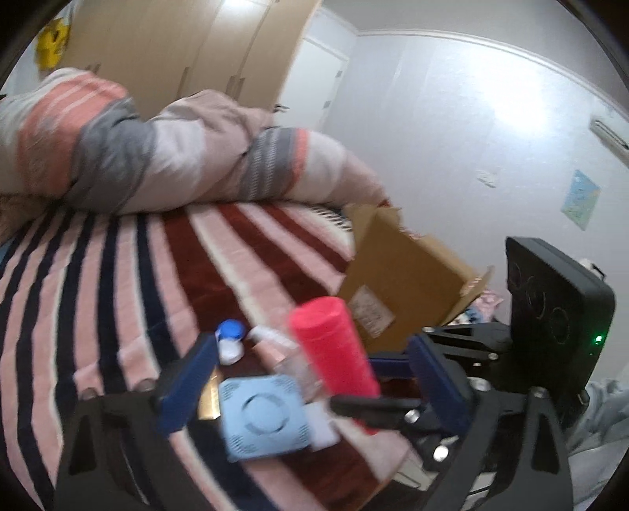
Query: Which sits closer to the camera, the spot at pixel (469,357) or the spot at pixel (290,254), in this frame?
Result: The spot at pixel (469,357) is nearer the lens.
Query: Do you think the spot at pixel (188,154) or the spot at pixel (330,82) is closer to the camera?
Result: That's the spot at pixel (188,154).
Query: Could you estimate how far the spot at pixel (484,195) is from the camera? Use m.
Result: 1.577 m.
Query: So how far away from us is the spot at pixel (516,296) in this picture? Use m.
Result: It's about 0.114 m away.
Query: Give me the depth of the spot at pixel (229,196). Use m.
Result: Estimated at 0.640 m.
